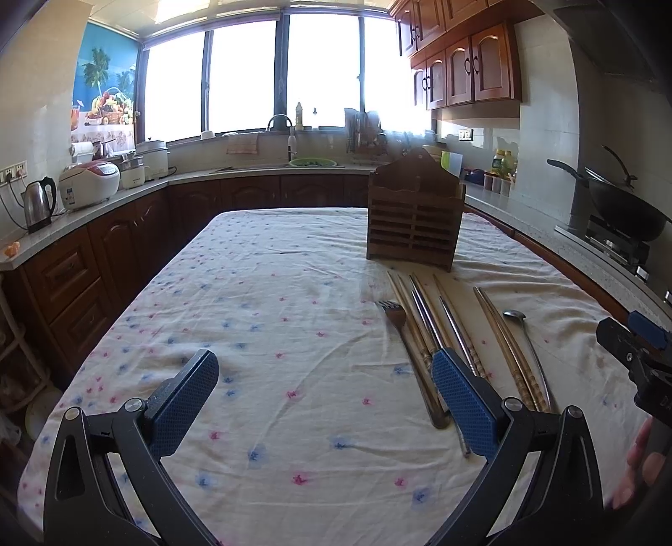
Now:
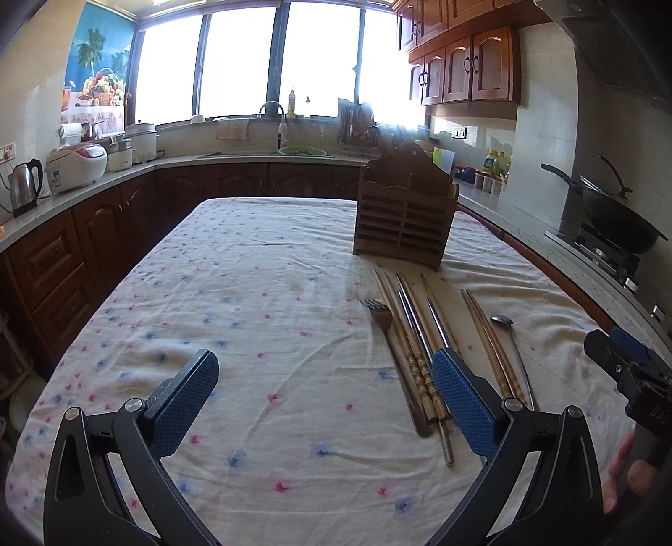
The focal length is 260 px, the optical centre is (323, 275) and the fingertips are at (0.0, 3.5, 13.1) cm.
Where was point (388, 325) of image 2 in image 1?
[402, 323]
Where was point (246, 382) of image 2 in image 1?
[265, 380]
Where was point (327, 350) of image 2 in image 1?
[344, 348]
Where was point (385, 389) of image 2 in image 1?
[401, 383]
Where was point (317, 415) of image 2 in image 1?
[335, 410]
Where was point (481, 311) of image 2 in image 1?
[494, 307]
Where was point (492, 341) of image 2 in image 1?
[505, 335]
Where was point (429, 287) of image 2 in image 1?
[442, 286]
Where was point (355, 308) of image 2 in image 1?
[370, 308]
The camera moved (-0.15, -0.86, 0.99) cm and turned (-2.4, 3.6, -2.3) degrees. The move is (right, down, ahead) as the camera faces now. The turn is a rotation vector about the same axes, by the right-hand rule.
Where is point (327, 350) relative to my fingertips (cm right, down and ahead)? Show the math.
Match in image 1: (344, 348)
Lens distortion: small
Corrected for the turn = (344, 348) rotated by (2.4, -3.6, 2.3) degrees = (325, 337)
Shift in y = 337 - 350 = -13 px
Pixels from centre = 337 - 275 = 62 px
Depth = (focal length · move down - pixels from centre · move ahead) / shift = (260 · (-0.86) - 62 · 0.99) / (-13) = (-223.6 - 61.38) / (-13) = -284.98 / (-13) = 21.9 cm
Right of the camera = (x - centre x) · depth / focal length = (327 - 323) · 21.9 / 260 = 0.3 cm
Down from the camera = (y - centre y) · depth / focal length = (350 - 275) · 21.9 / 260 = 6.3 cm
Offset = (right, down, depth) - fingertips = (0.3, 6.3, 21.9) - (0.0, 3.5, 13.1) = (0.3, 2.8, 8.8) cm
Between the fingers? no
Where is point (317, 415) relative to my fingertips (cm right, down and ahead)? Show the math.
Match in image 1: (335, 410)
Lens distortion: too large to triangulate
Depth ≈ 16.6 cm
Right of the camera ≈ -0.4 cm
Down from the camera ≈ 9.9 cm
Offset = (right, down, depth) - fingertips = (-0.4, 9.9, 16.6) - (0.0, 3.5, 13.1) = (-0.4, 6.4, 3.5) cm
Between the fingers? no
